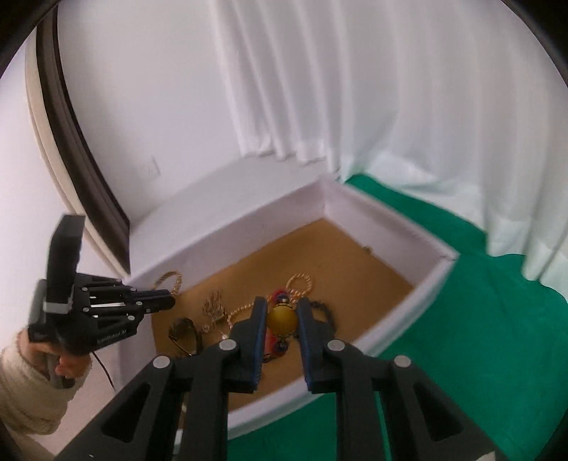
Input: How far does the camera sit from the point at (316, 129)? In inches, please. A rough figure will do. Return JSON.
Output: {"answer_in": 26}
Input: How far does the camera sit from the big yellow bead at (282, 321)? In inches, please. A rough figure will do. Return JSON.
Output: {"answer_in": 4}
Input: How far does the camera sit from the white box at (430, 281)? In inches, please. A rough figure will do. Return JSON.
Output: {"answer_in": 8}
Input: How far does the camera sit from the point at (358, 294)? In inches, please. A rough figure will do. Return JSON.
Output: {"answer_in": 13}
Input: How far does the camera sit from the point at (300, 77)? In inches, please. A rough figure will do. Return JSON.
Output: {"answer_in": 21}
